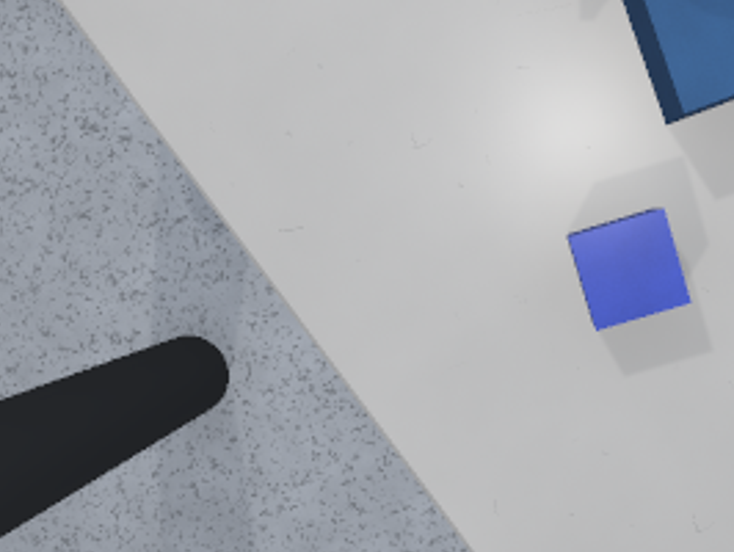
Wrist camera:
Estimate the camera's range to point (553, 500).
37.8 centimeters.

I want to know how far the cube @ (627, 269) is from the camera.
33.5 centimeters or so.

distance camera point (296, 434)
That's 114.8 centimeters.

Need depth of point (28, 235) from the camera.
About 118.5 centimeters from the camera.

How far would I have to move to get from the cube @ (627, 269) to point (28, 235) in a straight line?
About 96.7 centimeters.

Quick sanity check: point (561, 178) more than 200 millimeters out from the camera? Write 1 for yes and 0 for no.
1

